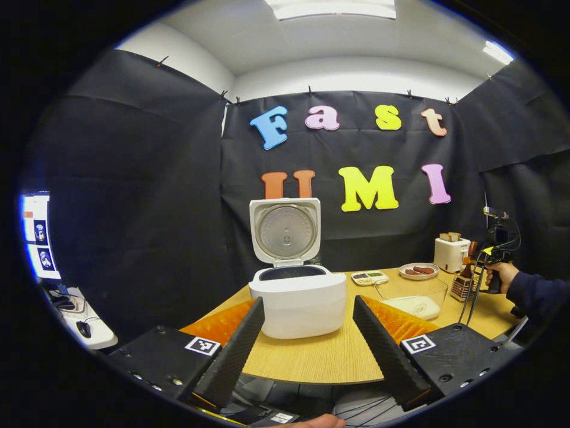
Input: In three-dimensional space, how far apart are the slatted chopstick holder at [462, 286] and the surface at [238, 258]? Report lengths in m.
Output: I'd say 1.18 metres.
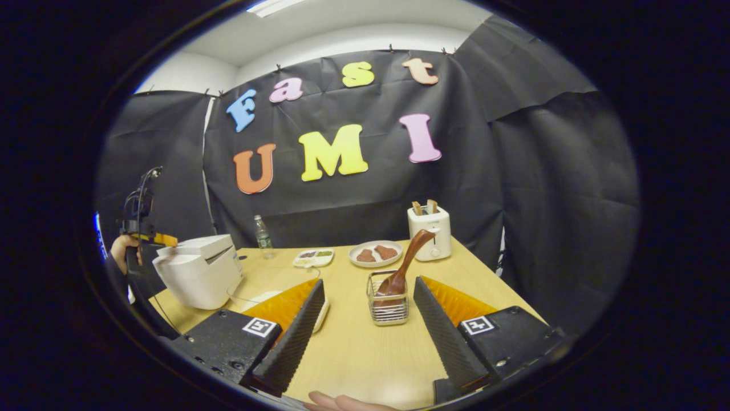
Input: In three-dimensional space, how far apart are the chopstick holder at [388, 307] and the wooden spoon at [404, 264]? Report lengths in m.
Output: I'd say 0.10 metres.
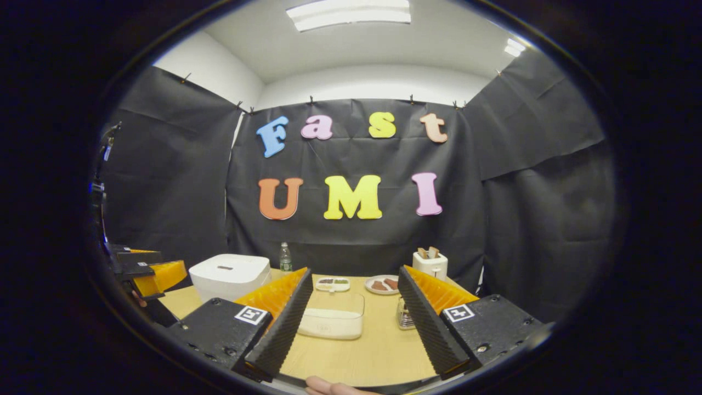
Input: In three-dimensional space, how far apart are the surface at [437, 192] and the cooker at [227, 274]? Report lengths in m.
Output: I'd say 1.15 metres.
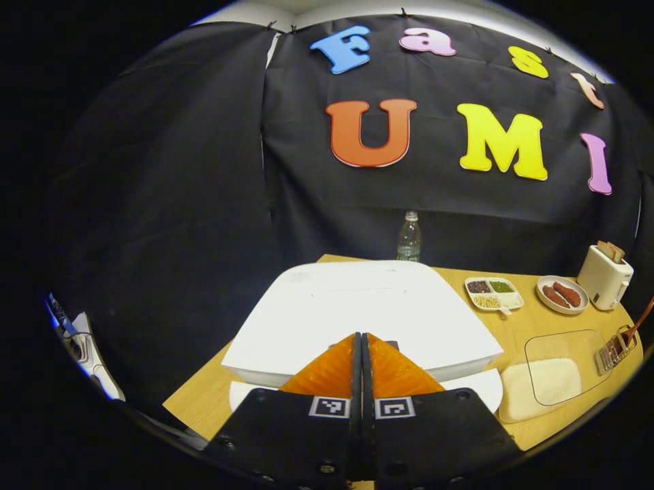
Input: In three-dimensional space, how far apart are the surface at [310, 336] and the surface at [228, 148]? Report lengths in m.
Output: I'd say 0.77 metres.
